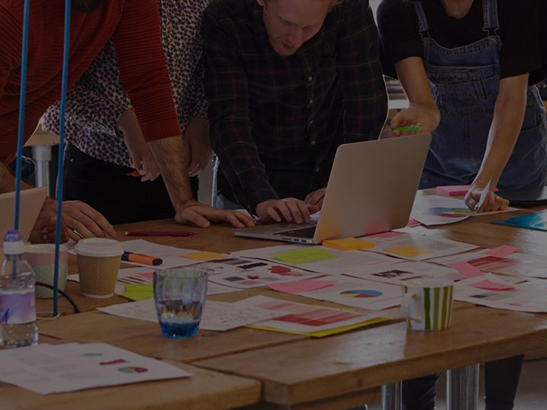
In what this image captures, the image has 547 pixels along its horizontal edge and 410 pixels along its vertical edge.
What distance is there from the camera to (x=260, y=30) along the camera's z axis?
2.88 m

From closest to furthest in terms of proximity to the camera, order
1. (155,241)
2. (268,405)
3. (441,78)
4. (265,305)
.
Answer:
(268,405) < (265,305) < (155,241) < (441,78)

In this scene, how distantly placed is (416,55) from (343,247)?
0.73 m

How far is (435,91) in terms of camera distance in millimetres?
3227

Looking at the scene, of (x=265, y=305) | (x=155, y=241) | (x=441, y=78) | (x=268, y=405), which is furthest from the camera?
(x=441, y=78)

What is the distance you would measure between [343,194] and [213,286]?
15.7 inches

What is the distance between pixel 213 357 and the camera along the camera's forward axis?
180 centimetres

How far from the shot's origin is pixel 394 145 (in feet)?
8.16

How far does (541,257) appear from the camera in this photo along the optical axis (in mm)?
2434

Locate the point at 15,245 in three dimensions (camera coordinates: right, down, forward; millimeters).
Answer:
(-333, 51, 1842)

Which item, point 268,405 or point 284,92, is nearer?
point 268,405

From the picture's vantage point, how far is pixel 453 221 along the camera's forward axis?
280cm

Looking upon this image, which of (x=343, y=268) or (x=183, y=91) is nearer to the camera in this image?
(x=343, y=268)

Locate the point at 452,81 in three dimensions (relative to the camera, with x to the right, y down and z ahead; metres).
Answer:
(0.40, -0.28, 3.15)

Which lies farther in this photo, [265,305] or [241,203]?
[241,203]

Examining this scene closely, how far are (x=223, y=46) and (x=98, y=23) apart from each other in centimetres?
28

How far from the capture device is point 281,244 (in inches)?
101

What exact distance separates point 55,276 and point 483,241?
35.4 inches

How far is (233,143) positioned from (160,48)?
24cm

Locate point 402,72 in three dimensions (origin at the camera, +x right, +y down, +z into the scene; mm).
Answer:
(283, -291, 3102)

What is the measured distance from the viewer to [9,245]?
6.04ft

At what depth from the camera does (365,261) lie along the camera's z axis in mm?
2397

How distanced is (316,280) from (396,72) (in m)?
1.06
